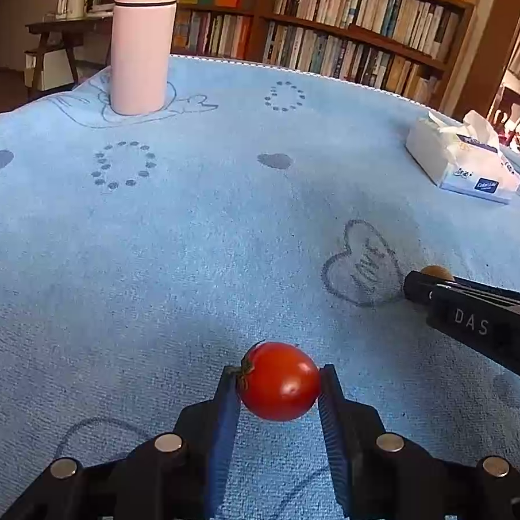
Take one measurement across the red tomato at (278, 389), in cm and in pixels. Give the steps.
Physical size ≈ 2.5 cm
Edge pixels: (274, 420), (284, 343)
Apparent size = √((284 - 274)² + (420 - 343)²) = 78 px
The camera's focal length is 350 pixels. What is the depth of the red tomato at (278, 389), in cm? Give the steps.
Depth = focal length × physical size / apparent size = 350 × 2.5 / 78 = 11.2 cm
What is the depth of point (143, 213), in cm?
20.8
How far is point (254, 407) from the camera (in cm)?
10.8
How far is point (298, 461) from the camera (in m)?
0.13
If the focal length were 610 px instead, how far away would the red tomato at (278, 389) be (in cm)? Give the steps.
Depth = focal length × physical size / apparent size = 610 × 2.5 / 78 = 19.6 cm
